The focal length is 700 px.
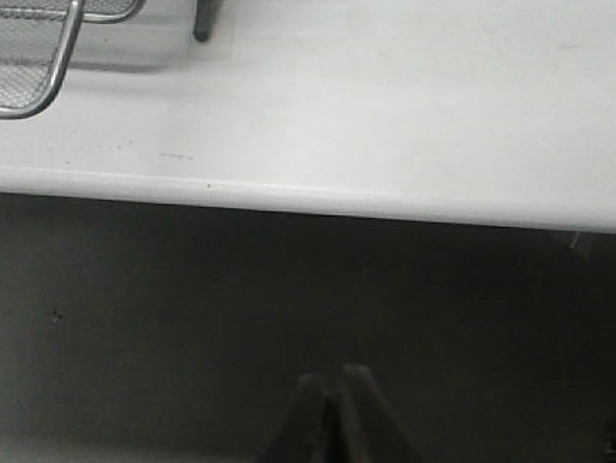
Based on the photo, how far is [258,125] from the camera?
0.445 metres

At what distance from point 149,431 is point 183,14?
79.0cm

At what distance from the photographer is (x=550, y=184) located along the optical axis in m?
0.415

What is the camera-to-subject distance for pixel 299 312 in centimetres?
117.0

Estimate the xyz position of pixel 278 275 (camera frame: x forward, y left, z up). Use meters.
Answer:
(1.199, 0.051, -0.076)

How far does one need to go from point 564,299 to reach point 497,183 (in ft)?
2.638

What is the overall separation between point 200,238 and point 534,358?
1.963 ft

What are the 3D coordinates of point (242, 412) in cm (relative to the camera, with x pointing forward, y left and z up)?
(110.9, 10.3, -28.7)

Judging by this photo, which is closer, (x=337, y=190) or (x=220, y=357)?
(x=337, y=190)

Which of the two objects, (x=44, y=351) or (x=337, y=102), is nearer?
(x=337, y=102)

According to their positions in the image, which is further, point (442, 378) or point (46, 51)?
point (442, 378)

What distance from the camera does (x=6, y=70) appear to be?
47.4 centimetres

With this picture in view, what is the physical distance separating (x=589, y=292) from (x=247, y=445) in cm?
61.0

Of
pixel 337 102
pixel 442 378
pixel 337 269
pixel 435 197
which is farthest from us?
pixel 337 269

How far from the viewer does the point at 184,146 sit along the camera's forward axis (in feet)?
1.446

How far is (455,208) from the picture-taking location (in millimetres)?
413

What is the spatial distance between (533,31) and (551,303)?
76.6cm

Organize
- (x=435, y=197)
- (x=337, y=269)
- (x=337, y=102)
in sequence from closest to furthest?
(x=435, y=197), (x=337, y=102), (x=337, y=269)

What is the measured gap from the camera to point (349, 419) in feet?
0.305

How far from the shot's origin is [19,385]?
1.153 metres

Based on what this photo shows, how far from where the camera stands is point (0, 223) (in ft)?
4.197

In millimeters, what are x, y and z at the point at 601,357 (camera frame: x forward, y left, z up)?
(1099, -465, -200)

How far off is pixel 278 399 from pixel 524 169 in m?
0.778
